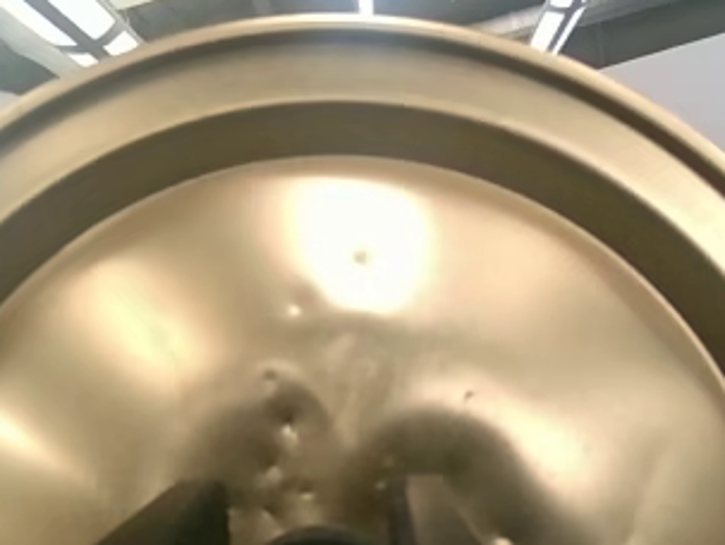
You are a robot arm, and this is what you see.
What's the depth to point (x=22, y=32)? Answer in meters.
3.677 meters
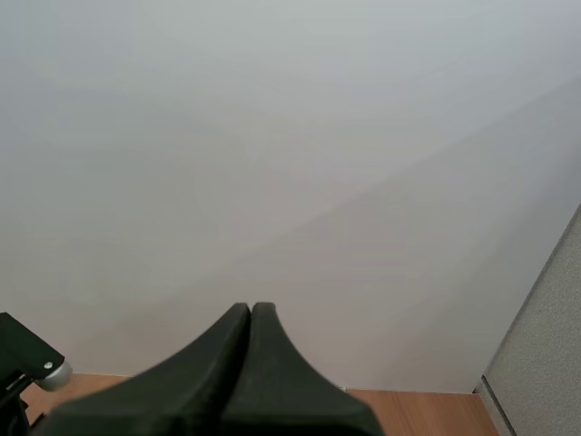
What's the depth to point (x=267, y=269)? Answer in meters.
0.518 meters
